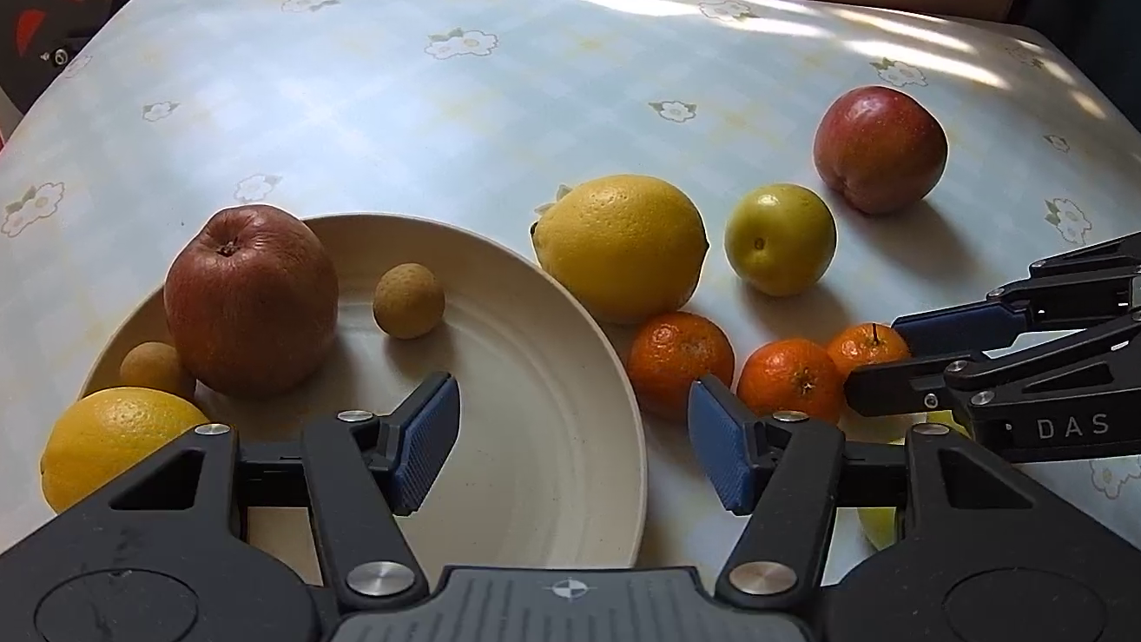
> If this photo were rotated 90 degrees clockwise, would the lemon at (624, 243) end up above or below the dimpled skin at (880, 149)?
above
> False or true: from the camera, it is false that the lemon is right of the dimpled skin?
true
